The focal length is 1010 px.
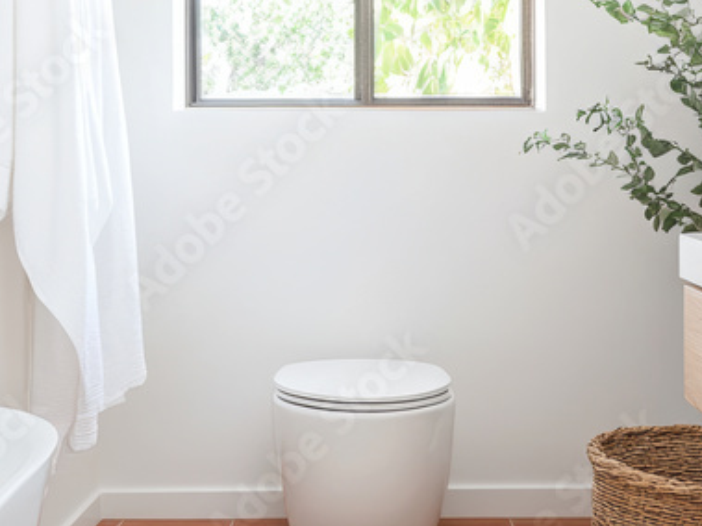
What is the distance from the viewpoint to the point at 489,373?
9.51 feet

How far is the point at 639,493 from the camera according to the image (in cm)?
226

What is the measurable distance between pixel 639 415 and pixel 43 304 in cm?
166

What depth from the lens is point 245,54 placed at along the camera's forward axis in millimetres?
2971

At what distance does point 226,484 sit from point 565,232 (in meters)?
1.21

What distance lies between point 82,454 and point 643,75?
188 cm

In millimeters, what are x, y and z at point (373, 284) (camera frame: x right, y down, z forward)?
(67, 57, 2886)

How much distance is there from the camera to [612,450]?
2573 mm

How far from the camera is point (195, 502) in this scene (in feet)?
9.73

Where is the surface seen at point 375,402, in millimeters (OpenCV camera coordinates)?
(60, 325, 2396)

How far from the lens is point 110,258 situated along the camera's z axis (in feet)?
8.04

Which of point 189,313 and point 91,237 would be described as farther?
point 189,313

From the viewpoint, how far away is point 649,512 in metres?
2.25

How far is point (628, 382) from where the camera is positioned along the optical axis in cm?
287

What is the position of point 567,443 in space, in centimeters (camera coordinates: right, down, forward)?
(63, 52, 291)

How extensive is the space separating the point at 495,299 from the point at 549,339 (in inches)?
7.6

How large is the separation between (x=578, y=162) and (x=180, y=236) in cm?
115

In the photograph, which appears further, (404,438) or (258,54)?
(258,54)

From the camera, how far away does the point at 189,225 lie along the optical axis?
289 cm

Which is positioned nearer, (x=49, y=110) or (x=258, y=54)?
(x=49, y=110)

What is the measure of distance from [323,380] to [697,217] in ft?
3.27
